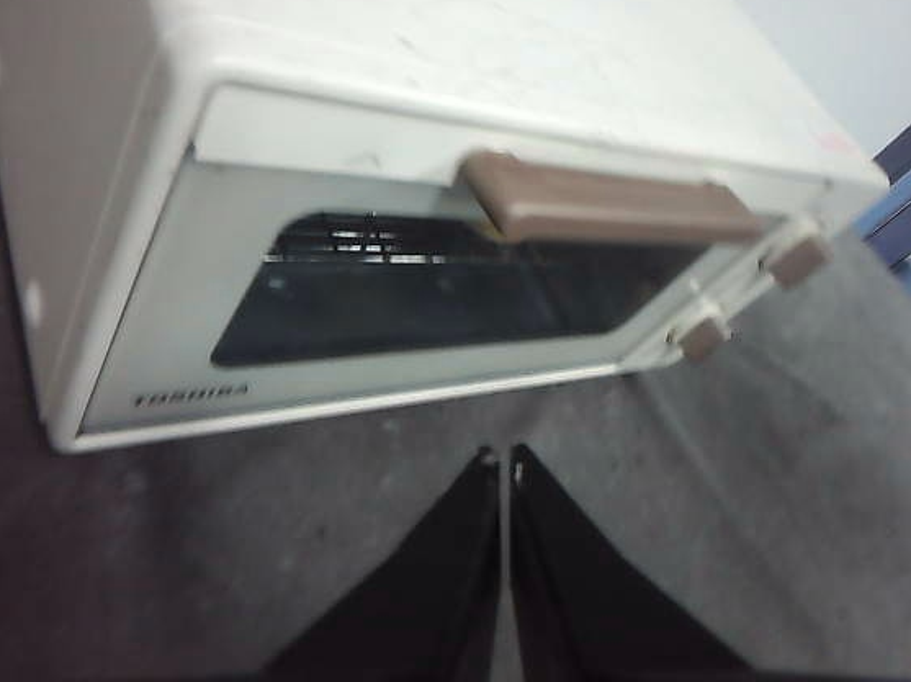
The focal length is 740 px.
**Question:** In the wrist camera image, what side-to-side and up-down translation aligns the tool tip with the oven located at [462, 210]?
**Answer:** 1.4 cm left, 1.4 cm up

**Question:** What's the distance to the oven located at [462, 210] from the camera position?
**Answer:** 23.4 cm

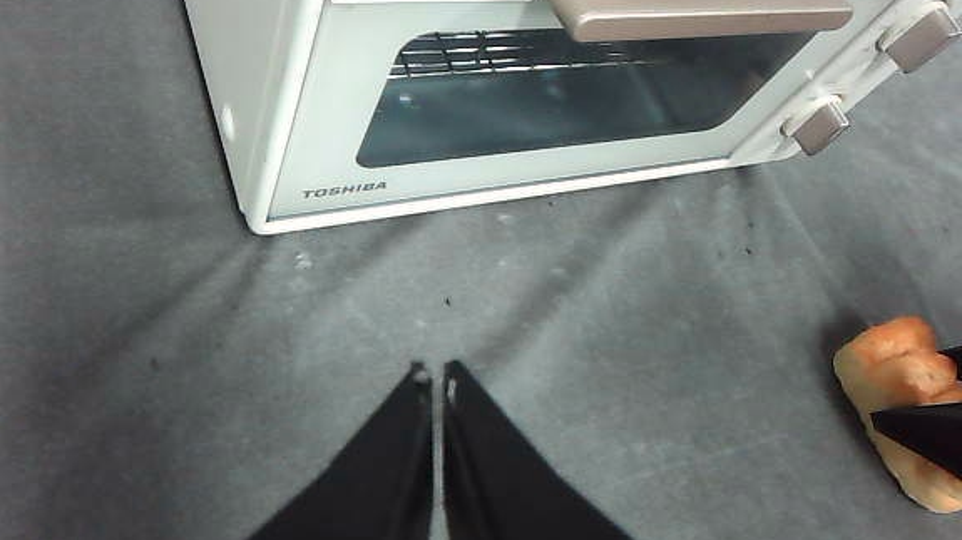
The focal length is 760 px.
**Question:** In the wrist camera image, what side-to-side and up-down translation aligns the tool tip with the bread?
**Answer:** 25.3 cm right, 17.0 cm down

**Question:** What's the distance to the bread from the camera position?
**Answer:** 41.9 cm

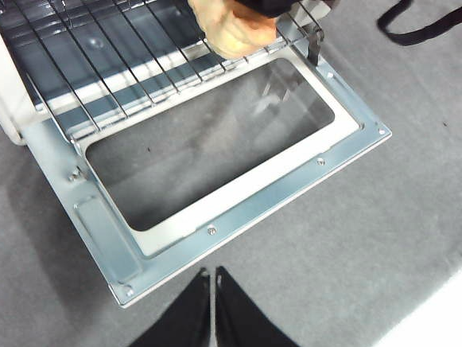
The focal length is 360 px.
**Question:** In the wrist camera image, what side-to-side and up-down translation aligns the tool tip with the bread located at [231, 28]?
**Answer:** 1.4 cm right, 9.2 cm up

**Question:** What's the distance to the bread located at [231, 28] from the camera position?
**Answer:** 28.7 cm

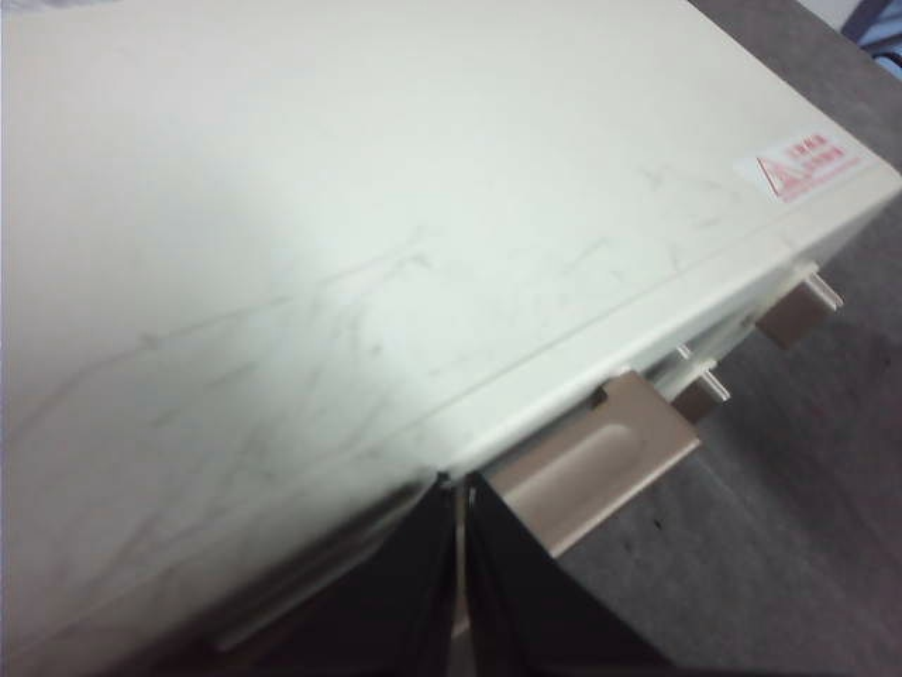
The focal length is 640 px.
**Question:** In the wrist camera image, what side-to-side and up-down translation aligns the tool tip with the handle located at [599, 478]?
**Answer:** 3.3 cm right, 1.3 cm down

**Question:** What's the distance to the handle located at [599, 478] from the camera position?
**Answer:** 15.2 cm

